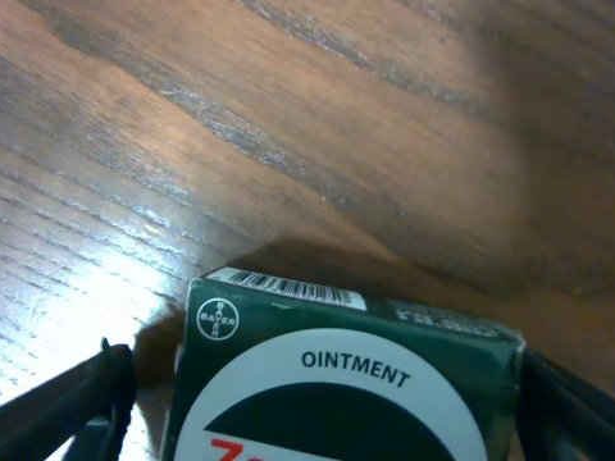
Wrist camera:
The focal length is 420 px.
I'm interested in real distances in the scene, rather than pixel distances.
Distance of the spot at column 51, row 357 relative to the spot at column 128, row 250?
32 mm.
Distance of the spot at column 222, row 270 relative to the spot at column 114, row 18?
64 mm.
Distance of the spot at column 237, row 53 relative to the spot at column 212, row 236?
43 mm.
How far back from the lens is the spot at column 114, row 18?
98 mm.
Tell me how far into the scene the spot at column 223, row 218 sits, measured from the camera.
98 mm.
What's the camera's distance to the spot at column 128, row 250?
99 mm.
